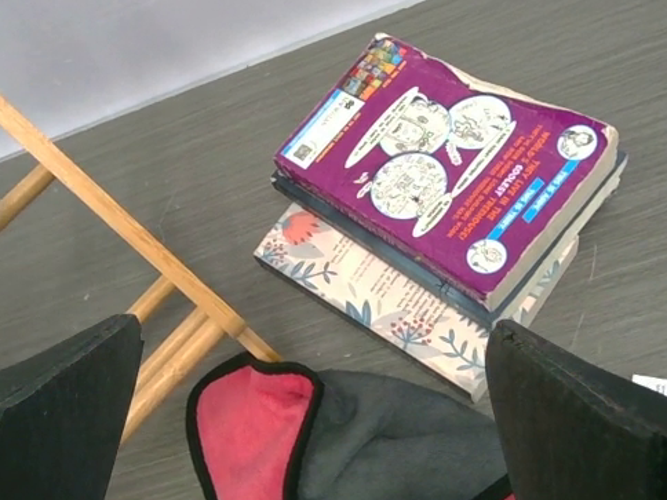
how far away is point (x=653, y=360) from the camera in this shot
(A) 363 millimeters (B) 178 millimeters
(A) 363 millimeters

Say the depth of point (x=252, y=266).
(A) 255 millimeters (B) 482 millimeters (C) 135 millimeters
(B) 482 millimeters

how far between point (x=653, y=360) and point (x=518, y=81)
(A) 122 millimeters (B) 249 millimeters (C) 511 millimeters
(B) 249 millimeters

